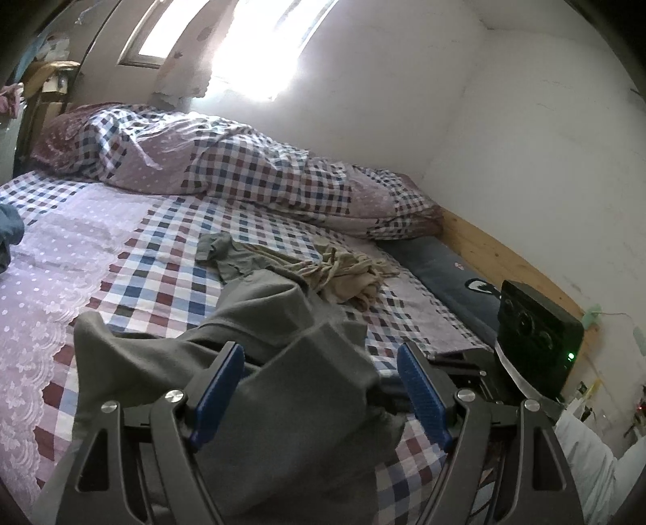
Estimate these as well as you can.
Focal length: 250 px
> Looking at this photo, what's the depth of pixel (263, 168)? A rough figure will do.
approx. 0.78 m
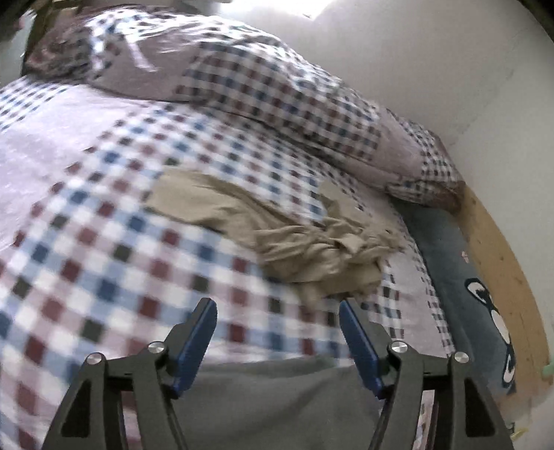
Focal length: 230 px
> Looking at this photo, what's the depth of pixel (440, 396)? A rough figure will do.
approx. 0.05 m
